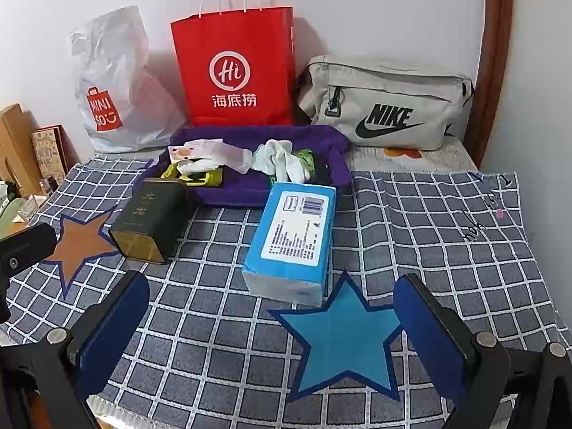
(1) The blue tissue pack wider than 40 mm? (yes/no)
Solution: Yes
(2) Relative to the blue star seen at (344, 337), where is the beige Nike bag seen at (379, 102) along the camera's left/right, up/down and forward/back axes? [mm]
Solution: Right by 129 mm; up by 330 mm; forward by 241 mm
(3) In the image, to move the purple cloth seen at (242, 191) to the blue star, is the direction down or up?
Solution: Down
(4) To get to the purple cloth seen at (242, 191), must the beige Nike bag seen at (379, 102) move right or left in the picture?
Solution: Left
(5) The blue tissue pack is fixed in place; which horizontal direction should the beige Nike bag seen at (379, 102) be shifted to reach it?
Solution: Left
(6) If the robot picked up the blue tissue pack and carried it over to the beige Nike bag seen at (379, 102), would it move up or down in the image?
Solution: Up
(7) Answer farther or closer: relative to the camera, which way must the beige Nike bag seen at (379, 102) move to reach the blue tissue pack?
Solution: Closer
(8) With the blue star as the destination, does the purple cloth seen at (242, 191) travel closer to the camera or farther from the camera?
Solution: Closer
